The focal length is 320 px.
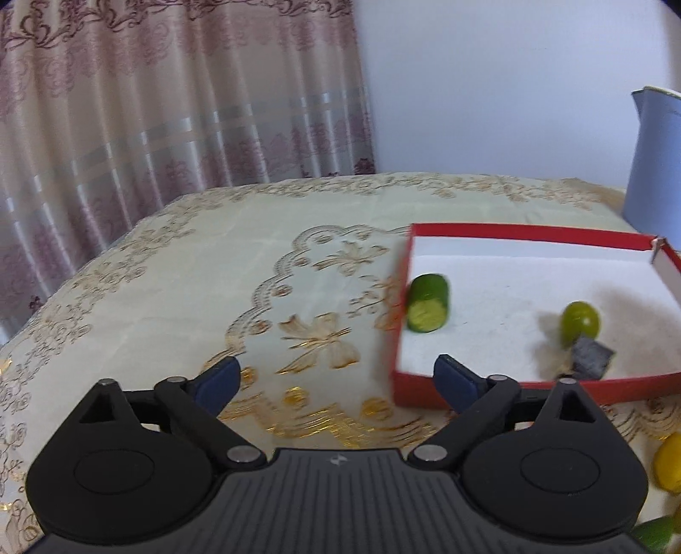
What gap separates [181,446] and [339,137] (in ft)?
4.109

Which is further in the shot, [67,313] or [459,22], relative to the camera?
[459,22]

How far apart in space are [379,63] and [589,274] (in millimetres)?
1142

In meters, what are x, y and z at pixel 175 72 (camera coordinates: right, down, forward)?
(-0.418, -0.540, 0.607)

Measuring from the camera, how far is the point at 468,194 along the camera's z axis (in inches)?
17.53

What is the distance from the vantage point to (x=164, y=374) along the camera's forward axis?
22.3cm

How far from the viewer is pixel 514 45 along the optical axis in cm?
72.0

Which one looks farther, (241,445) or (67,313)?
(67,313)

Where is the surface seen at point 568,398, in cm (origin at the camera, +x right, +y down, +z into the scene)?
(7.0, 3.5, 7.4)

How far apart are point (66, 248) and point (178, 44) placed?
573mm

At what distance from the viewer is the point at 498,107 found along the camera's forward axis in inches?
35.14

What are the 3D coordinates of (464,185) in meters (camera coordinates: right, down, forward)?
(0.209, -0.162, 0.482)

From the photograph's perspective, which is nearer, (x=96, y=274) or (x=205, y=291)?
(x=205, y=291)

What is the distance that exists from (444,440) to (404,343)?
0.162m

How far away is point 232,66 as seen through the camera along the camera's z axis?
72.0 centimetres

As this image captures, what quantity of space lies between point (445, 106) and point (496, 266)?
0.983 meters

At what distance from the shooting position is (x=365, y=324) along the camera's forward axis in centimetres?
24.6

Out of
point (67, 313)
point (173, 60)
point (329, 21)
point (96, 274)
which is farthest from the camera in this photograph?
point (329, 21)

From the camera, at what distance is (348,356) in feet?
0.724

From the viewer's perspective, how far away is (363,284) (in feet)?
0.956

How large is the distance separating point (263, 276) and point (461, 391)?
0.837ft

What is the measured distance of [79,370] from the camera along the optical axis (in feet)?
0.749

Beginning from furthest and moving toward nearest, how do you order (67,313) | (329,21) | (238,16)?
(329,21), (238,16), (67,313)
